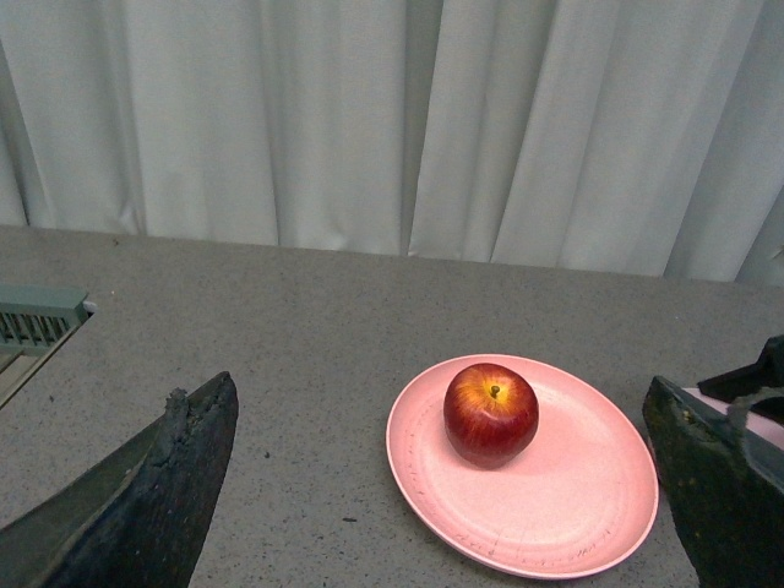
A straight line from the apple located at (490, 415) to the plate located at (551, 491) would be 9 cm long.
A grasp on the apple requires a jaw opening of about 8 cm.
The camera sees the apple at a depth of 38 cm.
